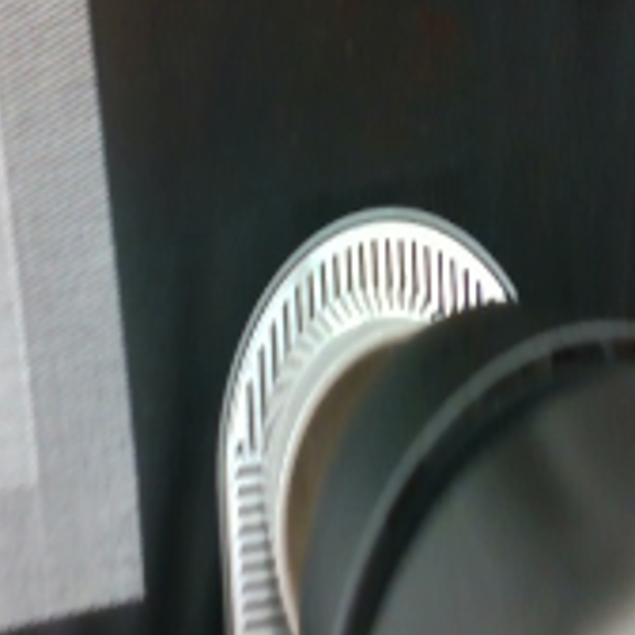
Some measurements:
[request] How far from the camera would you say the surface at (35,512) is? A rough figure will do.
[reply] 42 centimetres.
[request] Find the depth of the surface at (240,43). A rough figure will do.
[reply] 42 centimetres.
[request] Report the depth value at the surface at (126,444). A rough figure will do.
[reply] 42 centimetres.
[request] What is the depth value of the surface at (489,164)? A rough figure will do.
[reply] 43 centimetres.
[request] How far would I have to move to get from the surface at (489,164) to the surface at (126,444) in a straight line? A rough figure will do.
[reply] 19 centimetres.
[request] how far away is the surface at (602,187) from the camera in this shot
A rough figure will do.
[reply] 43 centimetres.
